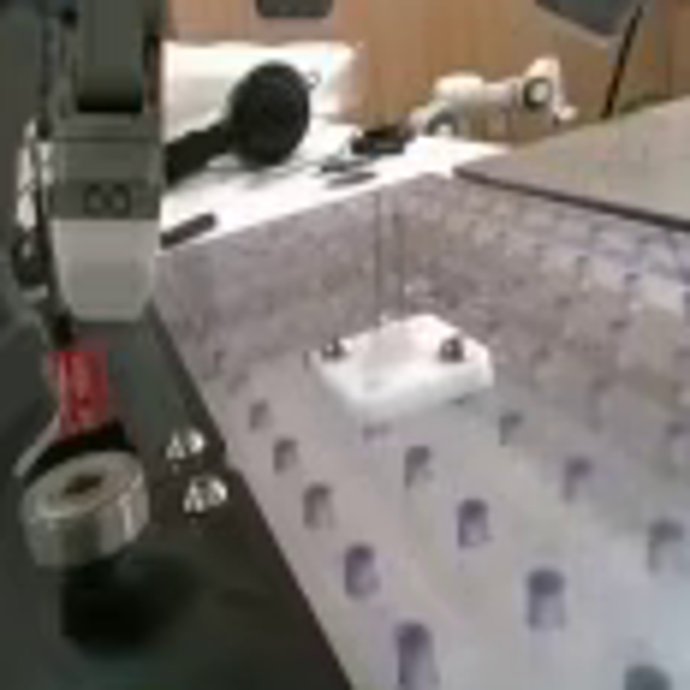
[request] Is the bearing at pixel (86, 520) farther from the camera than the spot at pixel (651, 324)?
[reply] No.
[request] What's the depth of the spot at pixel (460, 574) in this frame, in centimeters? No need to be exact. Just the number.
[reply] 15
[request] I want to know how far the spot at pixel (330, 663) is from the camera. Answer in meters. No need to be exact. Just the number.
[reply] 0.13
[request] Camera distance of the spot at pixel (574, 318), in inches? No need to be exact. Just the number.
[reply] 10
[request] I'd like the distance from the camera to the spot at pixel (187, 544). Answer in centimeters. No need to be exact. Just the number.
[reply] 16
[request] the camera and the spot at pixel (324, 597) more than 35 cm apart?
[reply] No.
